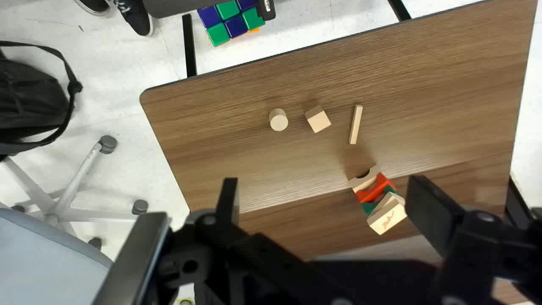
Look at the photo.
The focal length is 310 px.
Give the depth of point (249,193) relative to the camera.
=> 60.9 centimeters or so.
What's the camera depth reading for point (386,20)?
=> Looks like 116.3 centimeters.
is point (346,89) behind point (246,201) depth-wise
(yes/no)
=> no
